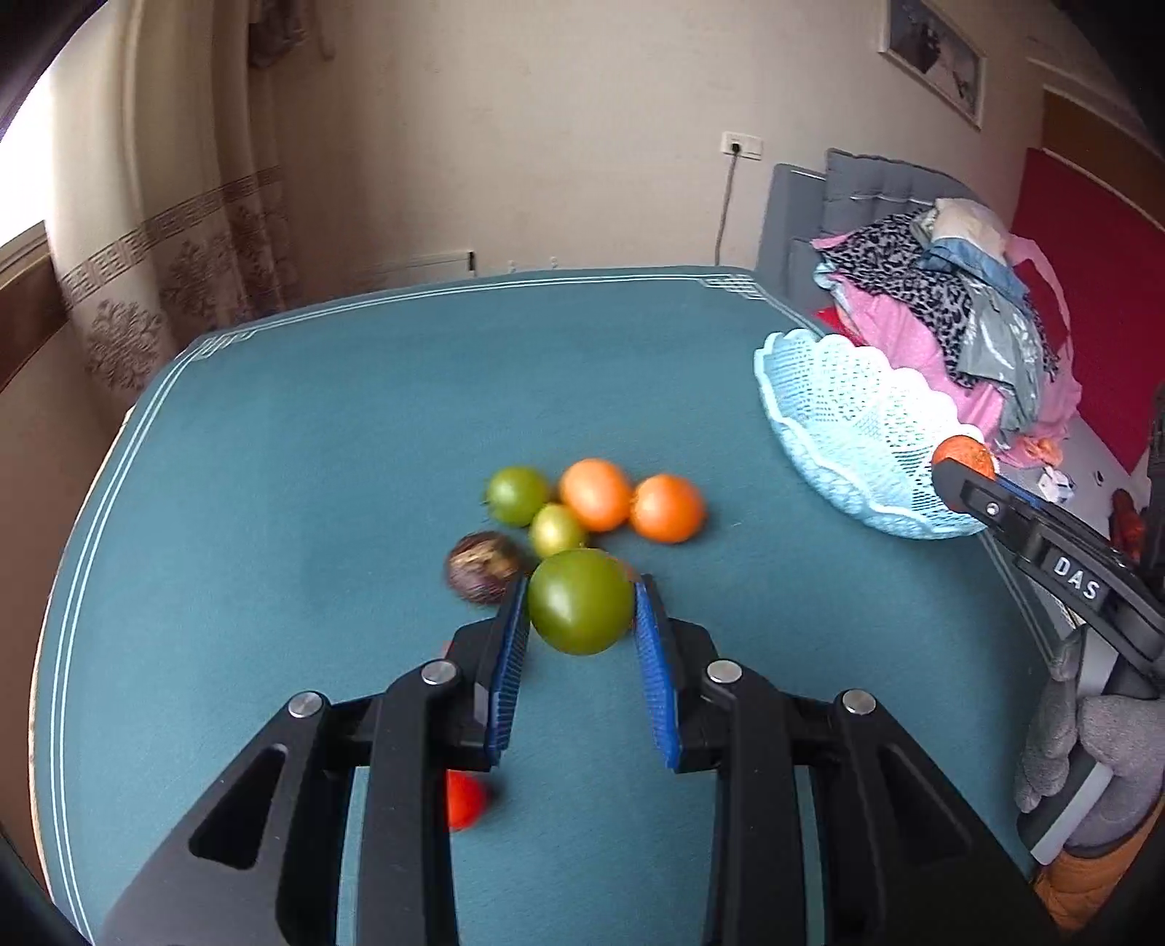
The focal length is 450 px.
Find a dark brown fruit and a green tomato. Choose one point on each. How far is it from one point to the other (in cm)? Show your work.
Dark brown fruit: pixel (483, 568), depth ≈ 20.9 cm
Green tomato: pixel (518, 495), depth ≈ 23.6 cm
Offset in the image plane ≈ 3.7 cm
Depth offset = 23.6 − 20.9 = 2.7 cm
Distance = √(offset in the image plane² + depth offset²) = √(3.7² + 2.7²) = 4.6 cm
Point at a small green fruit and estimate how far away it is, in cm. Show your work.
Location: (555, 530)
Opposite edges: (528, 536), (579, 521)
Size in pixels = √((579 − 528)² + (536 − 521)²) = 53 px
Physical size ≈ 2.8 cm
Depth = focal length × physical size ÷ size in pixels = 450 × 2.8 ÷ 53 = 23.8 cm
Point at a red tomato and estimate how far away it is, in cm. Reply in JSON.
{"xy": [463, 799], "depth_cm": 13.8}
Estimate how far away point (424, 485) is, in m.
0.27
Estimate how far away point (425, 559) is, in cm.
23.3
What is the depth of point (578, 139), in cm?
112.7
